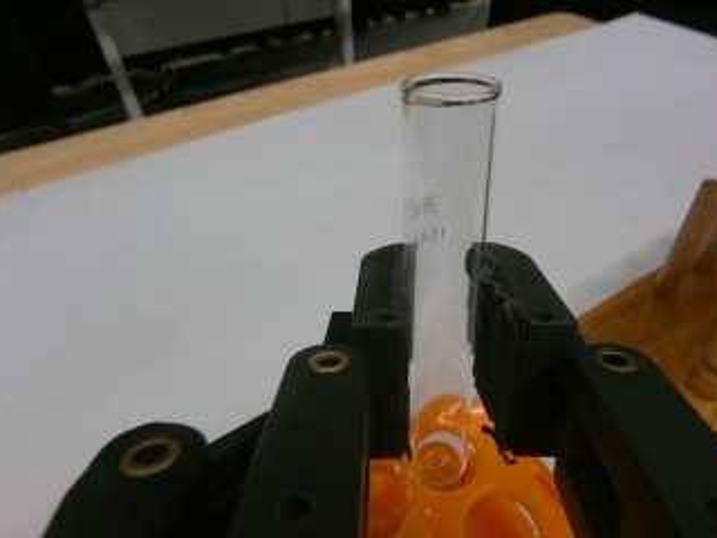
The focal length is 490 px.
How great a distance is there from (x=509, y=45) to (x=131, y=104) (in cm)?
136.6

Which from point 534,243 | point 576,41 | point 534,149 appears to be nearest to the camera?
point 534,243

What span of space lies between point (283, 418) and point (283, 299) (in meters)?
0.179

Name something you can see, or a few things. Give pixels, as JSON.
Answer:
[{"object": "clear glass test tube", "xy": [444, 270]}]

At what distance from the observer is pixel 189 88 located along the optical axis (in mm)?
1875

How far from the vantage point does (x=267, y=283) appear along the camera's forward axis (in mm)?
245

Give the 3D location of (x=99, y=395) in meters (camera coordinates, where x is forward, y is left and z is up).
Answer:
(0.204, 0.104, -0.051)

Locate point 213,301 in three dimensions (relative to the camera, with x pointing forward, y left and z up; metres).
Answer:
(0.238, 0.068, -0.016)

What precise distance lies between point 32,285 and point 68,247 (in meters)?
0.029

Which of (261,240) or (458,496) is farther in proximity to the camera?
(261,240)

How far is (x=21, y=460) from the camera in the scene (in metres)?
0.186

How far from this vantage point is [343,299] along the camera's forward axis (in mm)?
235

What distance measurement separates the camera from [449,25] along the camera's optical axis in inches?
89.47

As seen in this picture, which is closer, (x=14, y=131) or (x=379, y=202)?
(x=379, y=202)

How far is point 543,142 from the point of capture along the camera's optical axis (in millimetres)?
331

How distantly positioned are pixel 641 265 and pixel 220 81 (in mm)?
1927

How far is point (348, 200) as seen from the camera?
29.1 centimetres

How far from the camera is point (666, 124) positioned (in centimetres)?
34.3
